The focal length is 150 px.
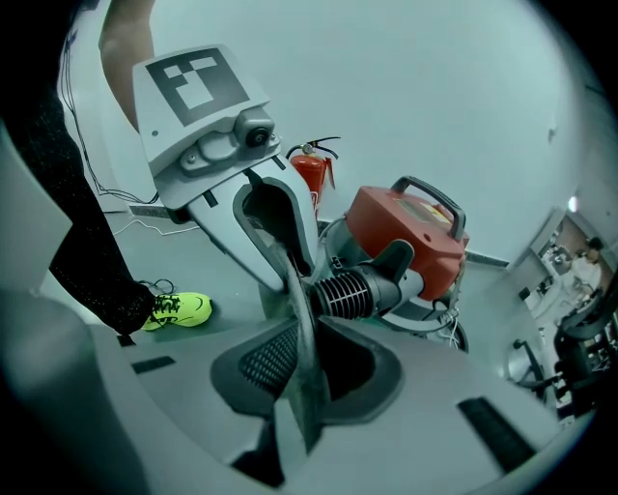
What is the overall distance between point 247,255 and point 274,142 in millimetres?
94

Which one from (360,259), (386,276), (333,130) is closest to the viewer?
(386,276)

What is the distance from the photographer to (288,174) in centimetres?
12.4

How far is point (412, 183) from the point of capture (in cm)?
20.1

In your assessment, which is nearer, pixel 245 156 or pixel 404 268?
pixel 245 156

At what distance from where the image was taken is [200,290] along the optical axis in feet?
1.53

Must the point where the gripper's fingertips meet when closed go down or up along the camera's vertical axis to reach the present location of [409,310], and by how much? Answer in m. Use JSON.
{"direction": "down", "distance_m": 0.038}

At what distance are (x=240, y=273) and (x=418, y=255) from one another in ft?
1.91

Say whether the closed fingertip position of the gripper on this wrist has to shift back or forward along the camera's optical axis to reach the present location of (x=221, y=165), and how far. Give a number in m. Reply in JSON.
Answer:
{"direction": "back", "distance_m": 0.023}

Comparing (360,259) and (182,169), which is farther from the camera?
(360,259)

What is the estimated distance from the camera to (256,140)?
0.09 m

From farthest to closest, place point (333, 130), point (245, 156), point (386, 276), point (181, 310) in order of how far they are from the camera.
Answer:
point (333, 130)
point (181, 310)
point (386, 276)
point (245, 156)

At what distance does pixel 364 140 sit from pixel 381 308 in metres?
0.58

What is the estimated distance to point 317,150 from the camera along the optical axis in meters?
0.44

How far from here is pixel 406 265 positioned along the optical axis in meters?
0.13

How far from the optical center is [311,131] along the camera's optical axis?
45.2 centimetres

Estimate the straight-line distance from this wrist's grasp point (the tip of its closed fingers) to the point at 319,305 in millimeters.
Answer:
28

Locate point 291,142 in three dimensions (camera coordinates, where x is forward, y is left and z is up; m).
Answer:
(0.484, 0.066, 0.394)

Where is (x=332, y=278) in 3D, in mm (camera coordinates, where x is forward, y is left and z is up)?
(146, -25, -34)

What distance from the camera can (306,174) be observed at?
454 mm

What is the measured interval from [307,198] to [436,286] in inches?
7.73

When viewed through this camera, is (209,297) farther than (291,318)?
Yes

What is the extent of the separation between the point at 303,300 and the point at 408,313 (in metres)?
0.17

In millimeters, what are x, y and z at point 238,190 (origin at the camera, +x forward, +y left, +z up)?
(96, 51, 40)

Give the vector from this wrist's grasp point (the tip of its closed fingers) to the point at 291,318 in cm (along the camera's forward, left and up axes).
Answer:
(-0.4, 0.6, -0.2)

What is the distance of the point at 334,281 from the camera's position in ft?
0.47

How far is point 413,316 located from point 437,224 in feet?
0.46
